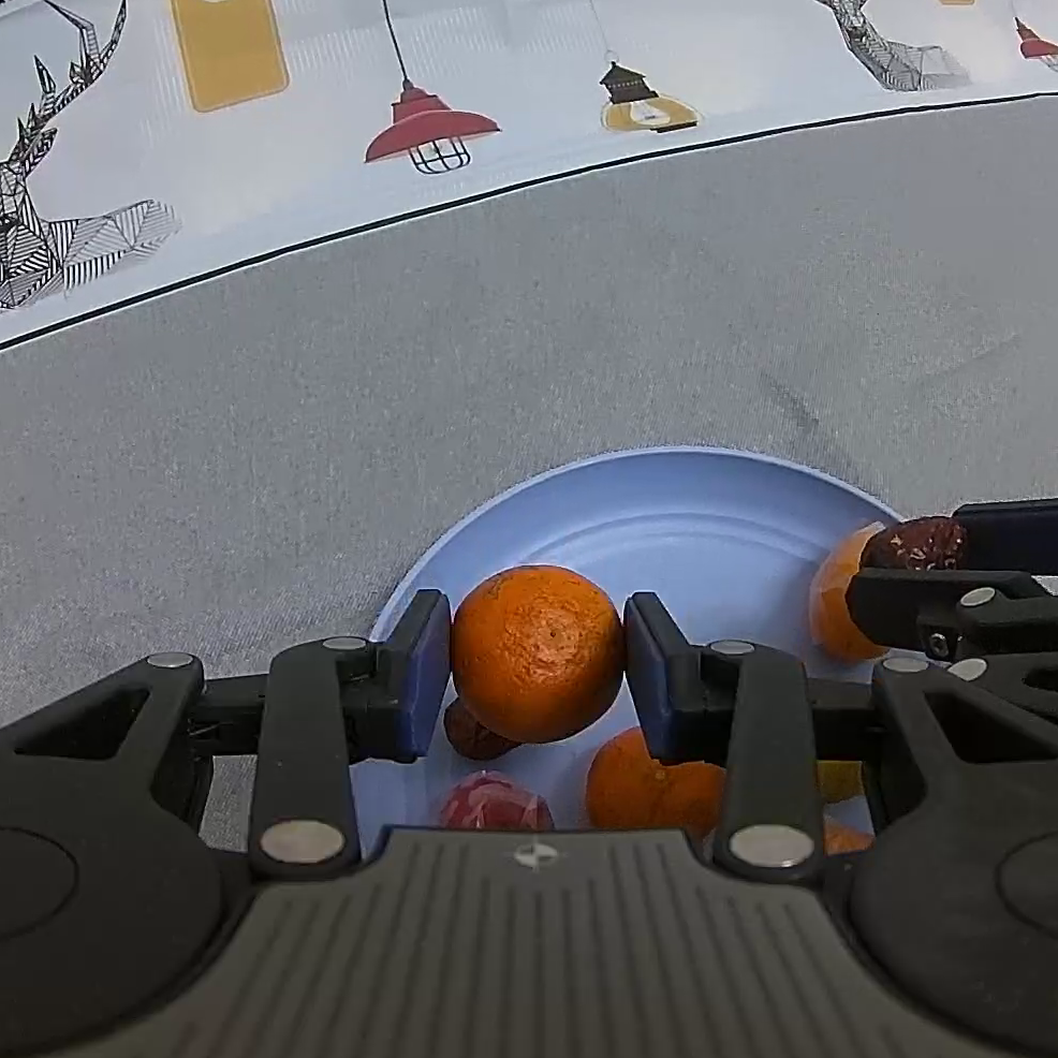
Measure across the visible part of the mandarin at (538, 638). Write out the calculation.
Actual size: about 3.5 cm
Edges: (538, 564), (538, 744)
Size in the image = 744 - 564 = 180 px
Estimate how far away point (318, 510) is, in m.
0.28
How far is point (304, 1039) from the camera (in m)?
0.04
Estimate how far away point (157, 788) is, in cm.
6.7
